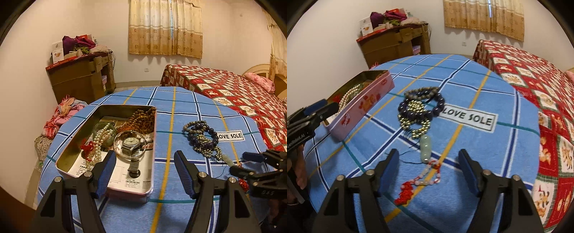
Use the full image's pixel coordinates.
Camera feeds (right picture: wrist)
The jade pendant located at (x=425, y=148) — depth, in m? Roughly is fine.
approx. 0.14 m
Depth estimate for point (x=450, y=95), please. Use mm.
approx. 205 mm
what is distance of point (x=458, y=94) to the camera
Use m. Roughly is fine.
approx. 0.20 m
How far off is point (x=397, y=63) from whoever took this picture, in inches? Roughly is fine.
approx. 15 in
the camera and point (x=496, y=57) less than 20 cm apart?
no
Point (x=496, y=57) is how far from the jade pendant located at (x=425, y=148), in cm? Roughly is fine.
approx. 55 cm
